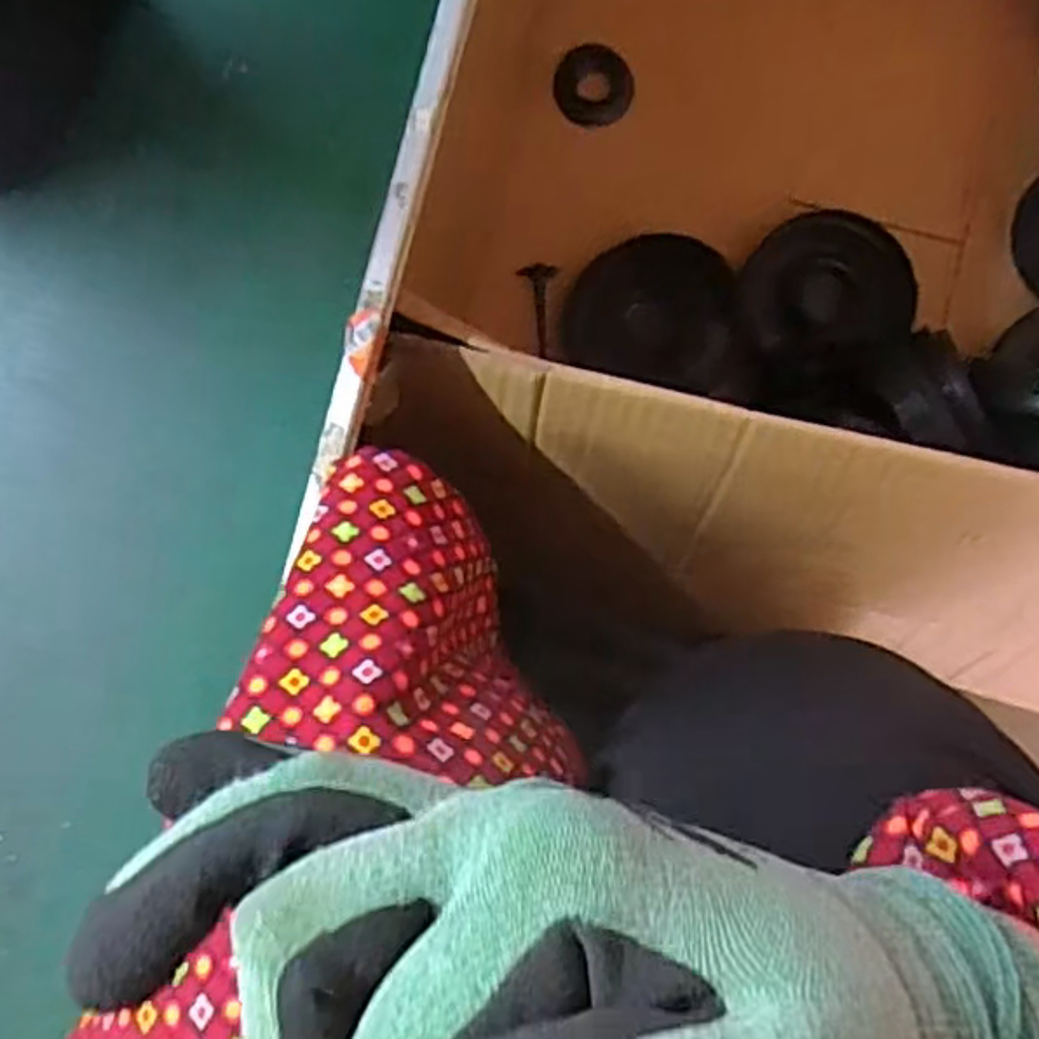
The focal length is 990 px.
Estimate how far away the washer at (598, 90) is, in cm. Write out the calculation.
Opposite edges: (592, 42), (592, 128)
Real span ≈ 6.5 cm
Span in the image = 128 − 42 = 86 px
Distance from the camera = focal length × real span / span in the image = 990 × 6.5 / 86 = 74.8 cm
